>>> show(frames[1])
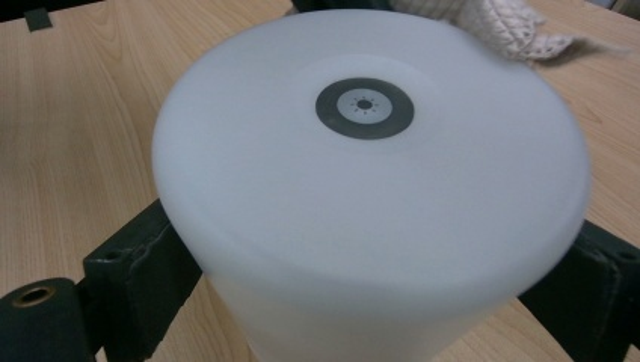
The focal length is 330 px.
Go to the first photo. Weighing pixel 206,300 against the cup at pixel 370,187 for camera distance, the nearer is the cup at pixel 370,187.
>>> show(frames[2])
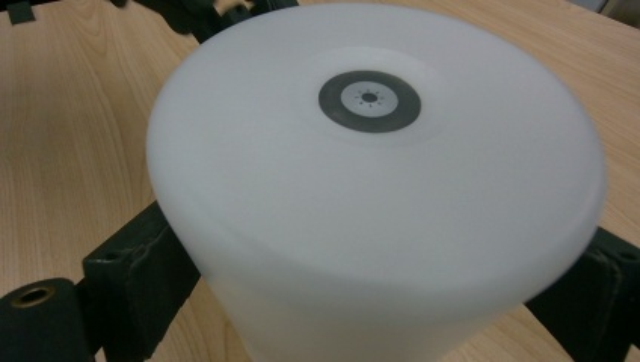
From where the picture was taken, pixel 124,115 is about 239 millimeters away.
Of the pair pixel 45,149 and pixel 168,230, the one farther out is pixel 45,149.
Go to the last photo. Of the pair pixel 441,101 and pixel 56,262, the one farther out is pixel 56,262.
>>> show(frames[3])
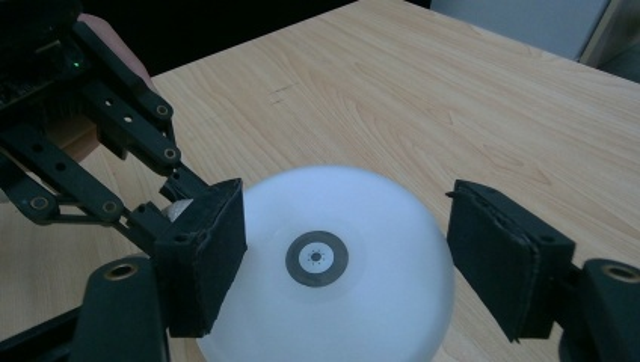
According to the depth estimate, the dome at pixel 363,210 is 114 millimeters from the camera.
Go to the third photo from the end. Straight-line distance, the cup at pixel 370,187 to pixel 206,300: 133 millimeters.
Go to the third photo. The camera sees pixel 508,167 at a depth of 274 millimeters.
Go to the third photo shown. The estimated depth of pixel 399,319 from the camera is 91 millimeters.
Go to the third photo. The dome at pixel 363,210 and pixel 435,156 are 201 millimeters apart.
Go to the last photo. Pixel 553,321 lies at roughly 69 millimeters from the camera.
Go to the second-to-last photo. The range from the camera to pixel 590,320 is 64 millimeters.
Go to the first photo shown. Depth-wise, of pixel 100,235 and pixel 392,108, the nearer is pixel 392,108.
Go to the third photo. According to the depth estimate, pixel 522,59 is 384 millimeters from the camera.
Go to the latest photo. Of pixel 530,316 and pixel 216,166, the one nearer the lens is pixel 530,316.
